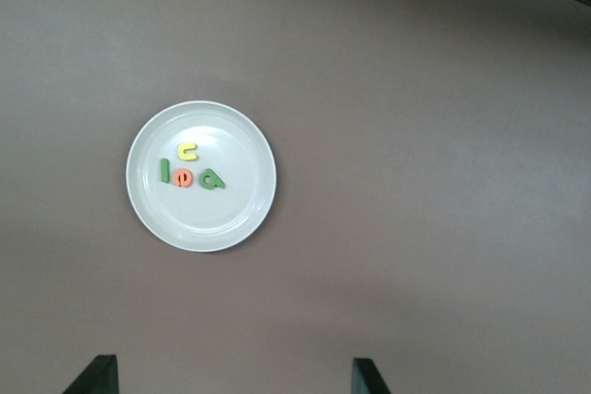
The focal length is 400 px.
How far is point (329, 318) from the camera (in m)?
0.576
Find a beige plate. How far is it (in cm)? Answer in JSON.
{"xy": [231, 215], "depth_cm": 55.0}
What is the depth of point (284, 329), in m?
0.579
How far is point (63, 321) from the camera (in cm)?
58.1
